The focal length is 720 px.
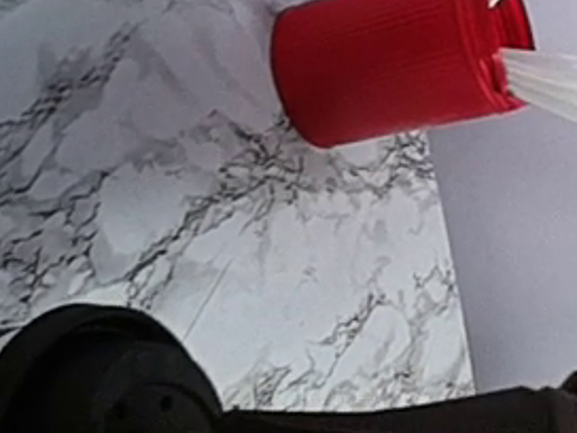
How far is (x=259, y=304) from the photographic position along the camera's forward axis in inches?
16.83

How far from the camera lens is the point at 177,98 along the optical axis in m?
0.39

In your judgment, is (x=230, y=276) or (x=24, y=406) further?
(x=230, y=276)

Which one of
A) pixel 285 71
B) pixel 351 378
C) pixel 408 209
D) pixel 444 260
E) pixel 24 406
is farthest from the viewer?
pixel 444 260

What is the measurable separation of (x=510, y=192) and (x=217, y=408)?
57.2cm

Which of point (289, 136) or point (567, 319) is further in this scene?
point (567, 319)

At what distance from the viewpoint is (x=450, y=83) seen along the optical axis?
41.7cm

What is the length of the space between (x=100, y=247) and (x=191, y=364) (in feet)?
0.49

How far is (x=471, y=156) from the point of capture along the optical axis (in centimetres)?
72.6

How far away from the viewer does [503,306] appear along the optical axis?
744 millimetres

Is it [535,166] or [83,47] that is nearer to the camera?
[83,47]

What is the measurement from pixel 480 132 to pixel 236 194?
1.238ft

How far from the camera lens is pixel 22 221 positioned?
0.29 m

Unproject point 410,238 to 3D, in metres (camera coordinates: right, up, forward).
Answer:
(0.106, -0.020, 0.619)

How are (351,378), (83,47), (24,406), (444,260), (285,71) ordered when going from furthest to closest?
(444,260)
(351,378)
(285,71)
(83,47)
(24,406)

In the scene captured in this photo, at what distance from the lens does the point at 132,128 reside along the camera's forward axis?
35.6 centimetres

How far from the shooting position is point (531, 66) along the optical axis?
395 millimetres

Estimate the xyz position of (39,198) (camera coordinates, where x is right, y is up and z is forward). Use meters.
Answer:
(-0.110, 0.007, 0.303)

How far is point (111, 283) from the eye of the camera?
334 millimetres

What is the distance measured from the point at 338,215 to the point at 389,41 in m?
0.14

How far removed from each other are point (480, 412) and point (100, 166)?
0.23 m

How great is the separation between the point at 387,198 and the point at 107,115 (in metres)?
0.30

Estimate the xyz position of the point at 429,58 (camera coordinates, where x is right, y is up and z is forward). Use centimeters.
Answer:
(8.5, 9.1, 41.4)
